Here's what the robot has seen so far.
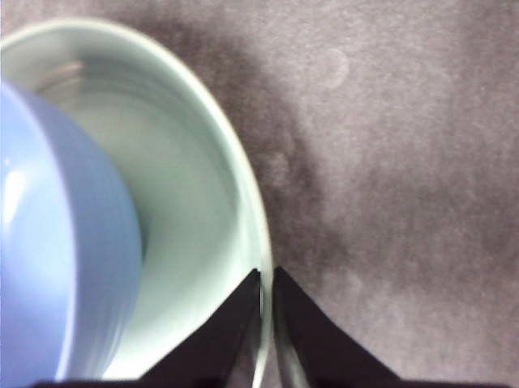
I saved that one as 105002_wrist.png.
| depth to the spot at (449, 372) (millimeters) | 118 |
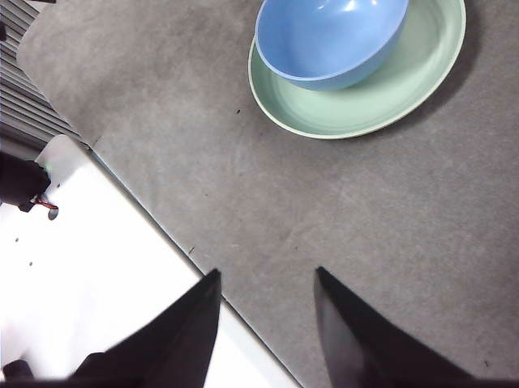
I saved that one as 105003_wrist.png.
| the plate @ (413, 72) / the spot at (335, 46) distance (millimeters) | 85 |
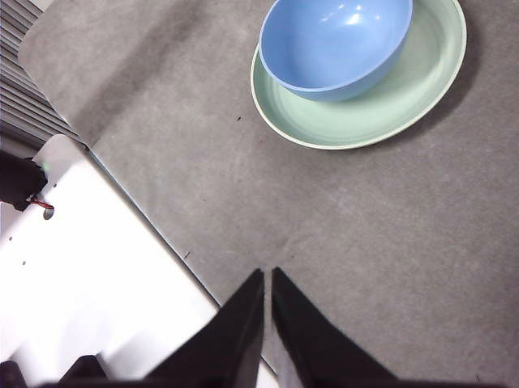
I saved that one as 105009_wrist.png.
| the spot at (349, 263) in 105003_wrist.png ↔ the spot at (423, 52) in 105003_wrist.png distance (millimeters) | 194 |
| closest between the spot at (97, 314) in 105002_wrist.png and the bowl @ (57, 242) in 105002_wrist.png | spot at (97, 314) in 105002_wrist.png |
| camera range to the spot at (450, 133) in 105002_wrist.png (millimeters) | 121 |
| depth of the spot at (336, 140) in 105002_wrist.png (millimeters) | 134 |
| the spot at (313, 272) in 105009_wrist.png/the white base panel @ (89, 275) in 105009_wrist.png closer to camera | spot at (313, 272) in 105009_wrist.png |
